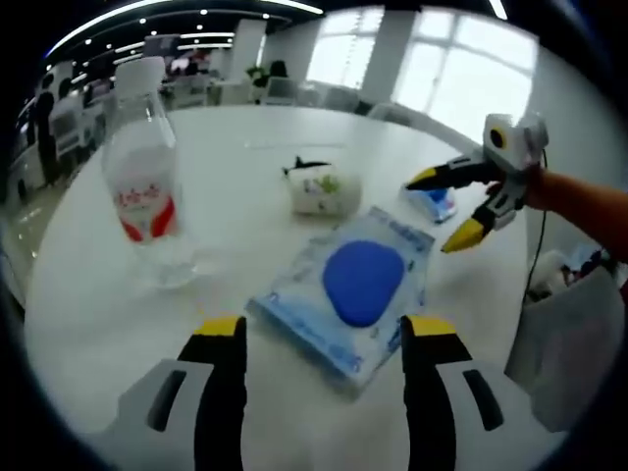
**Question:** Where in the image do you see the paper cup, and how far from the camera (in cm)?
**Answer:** (324, 191), 23.4 cm

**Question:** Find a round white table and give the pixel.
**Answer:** (225, 177)

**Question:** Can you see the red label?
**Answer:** yes

